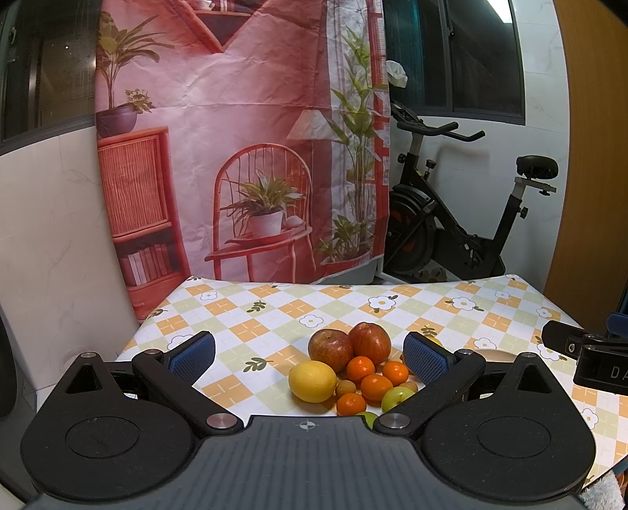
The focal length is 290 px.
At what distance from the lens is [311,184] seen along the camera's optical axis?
1137 mm

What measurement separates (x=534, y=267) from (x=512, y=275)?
2.857 ft

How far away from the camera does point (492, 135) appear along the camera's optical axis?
1225mm

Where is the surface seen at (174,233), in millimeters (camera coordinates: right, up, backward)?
(-413, 98, -837)

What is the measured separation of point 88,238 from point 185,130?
58.1 centimetres

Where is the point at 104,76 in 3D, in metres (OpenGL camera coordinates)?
(-0.561, 0.522, -0.535)

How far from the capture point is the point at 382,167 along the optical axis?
1.367 meters

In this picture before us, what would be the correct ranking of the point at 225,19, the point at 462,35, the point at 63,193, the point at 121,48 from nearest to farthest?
the point at 121,48 < the point at 225,19 < the point at 63,193 < the point at 462,35

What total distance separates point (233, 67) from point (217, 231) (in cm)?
55.8

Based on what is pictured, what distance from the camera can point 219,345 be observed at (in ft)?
1.566

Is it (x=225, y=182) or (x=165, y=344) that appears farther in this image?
(x=225, y=182)

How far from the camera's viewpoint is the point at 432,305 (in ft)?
1.871

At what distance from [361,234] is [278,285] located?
0.822 m

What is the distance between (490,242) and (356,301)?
0.954 m

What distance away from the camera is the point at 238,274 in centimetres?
104.8

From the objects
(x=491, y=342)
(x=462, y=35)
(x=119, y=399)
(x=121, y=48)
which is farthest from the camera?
(x=462, y=35)

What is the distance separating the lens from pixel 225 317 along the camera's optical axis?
1.824 ft

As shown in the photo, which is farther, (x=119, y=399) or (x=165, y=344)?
(x=165, y=344)

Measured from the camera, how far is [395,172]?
59.91 inches

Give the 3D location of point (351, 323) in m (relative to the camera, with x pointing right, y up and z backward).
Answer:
(0.079, -0.108, -0.531)

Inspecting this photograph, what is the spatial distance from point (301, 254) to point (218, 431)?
1152 millimetres

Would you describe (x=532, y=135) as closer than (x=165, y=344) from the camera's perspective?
No

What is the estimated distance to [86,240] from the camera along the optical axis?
35.24 inches
